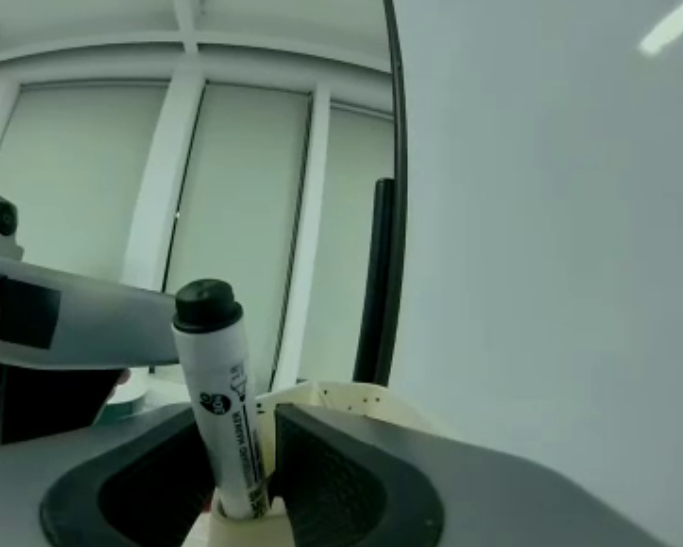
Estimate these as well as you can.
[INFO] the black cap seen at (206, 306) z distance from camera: 6 cm
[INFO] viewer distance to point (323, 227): 201 cm
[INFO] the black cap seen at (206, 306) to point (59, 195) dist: 241 cm
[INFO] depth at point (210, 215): 177 cm
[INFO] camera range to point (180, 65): 155 cm
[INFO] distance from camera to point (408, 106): 23 cm
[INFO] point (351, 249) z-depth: 207 cm
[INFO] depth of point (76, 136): 139 cm
